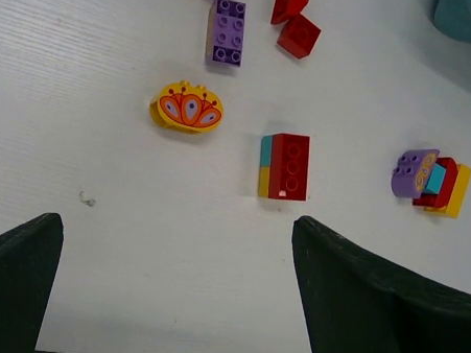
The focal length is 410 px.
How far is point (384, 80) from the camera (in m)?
0.47
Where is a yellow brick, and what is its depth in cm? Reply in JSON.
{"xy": [451, 211], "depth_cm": 47.1}
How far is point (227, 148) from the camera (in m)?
0.41
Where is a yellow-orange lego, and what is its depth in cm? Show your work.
Location: (185, 108)
Edges: (153, 99), (222, 115)
Size in the image = sqrt((222 - 153)^2 + (115 - 99)^2) = 71 px
Physical size: about 6.5 cm
Depth = focal length * physical size / size in the image = 410 * 6.5 / 71 = 37.5 cm
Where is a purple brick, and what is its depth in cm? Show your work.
Location: (413, 170)
Edges: (401, 196), (421, 151)
Size in the image = sqrt((421 - 401)^2 + (196 - 151)^2) = 49 px
Physical size: about 5.7 cm
Depth = focal length * physical size / size in the image = 410 * 5.7 / 49 = 47.7 cm
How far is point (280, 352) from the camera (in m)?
0.44
